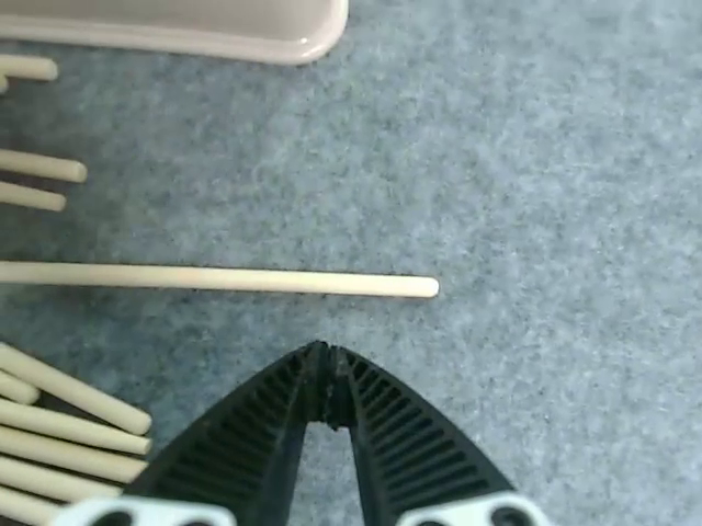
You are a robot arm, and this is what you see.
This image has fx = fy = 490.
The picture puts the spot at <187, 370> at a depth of 134 mm.
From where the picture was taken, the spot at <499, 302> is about 143 mm away.
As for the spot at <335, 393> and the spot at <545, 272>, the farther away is the spot at <545, 272>.
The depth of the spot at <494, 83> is 153 mm.
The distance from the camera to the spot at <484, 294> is 143 mm.
